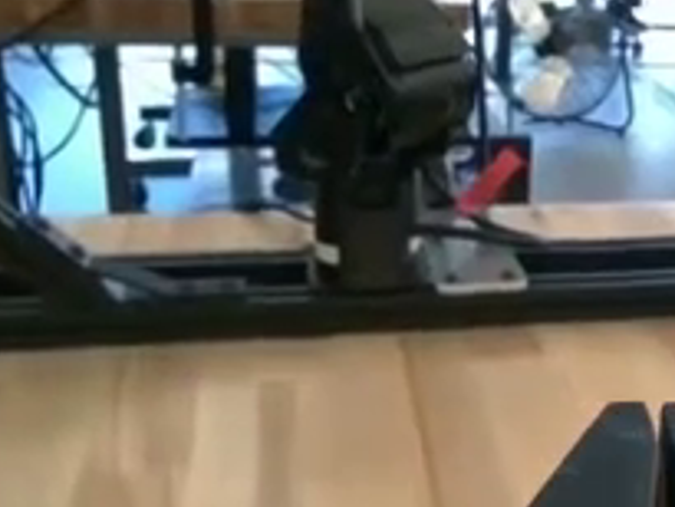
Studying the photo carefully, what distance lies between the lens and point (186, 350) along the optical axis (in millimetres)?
563

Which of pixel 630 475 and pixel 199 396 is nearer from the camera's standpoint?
pixel 630 475

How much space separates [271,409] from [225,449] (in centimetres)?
3.5

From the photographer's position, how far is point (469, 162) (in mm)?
650

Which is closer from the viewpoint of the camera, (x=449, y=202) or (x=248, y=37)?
(x=449, y=202)

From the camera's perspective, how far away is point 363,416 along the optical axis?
0.50 metres

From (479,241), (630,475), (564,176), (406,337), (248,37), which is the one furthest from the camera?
(564,176)

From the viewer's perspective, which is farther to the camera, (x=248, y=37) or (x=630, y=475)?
(x=248, y=37)

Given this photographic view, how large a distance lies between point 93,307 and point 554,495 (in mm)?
498

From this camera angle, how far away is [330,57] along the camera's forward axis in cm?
53.5

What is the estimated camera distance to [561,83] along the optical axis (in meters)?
3.67

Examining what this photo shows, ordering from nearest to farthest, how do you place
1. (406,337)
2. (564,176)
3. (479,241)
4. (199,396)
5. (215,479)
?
(215,479) < (199,396) < (406,337) < (479,241) < (564,176)

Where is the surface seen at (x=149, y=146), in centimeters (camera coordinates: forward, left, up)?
(308.6, 48.5, 28.9)

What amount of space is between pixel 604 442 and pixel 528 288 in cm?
48.5

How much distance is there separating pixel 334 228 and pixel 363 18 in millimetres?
111

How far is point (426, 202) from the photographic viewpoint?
1.878 ft

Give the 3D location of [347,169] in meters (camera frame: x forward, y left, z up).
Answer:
(0.545, -0.007, 0.042)

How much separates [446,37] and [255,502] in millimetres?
240

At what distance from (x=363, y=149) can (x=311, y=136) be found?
0.03m

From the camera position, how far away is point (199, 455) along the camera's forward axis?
1.548ft

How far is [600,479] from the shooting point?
83mm

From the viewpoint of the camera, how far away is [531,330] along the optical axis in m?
0.57

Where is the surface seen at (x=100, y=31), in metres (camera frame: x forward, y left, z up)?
(1.506, 0.298, 0.290)
